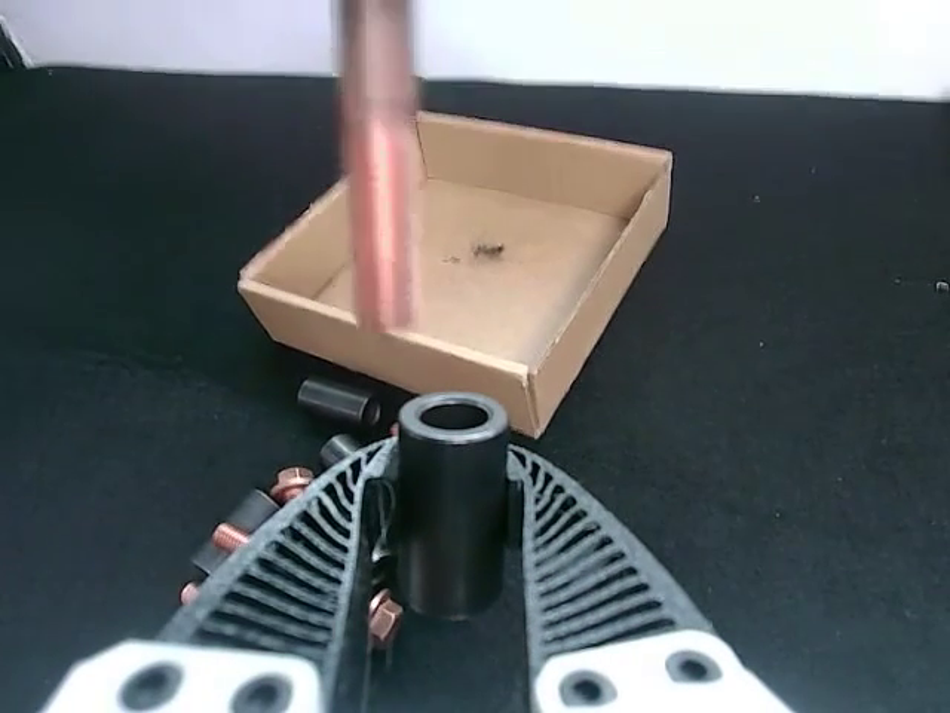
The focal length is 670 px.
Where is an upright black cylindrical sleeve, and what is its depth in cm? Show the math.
Pixel: (449, 520)
Edges: (440, 616), (460, 393)
Size in the image = √((460 - 440)² + (616 - 393)²) = 224 px
Physical size ≈ 4.2 cm
Depth = focal length × physical size / size in the image = 670 × 4.2 / 224 = 12.6 cm
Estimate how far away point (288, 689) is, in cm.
7.2
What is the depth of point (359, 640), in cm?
9.2
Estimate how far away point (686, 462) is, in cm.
26.4
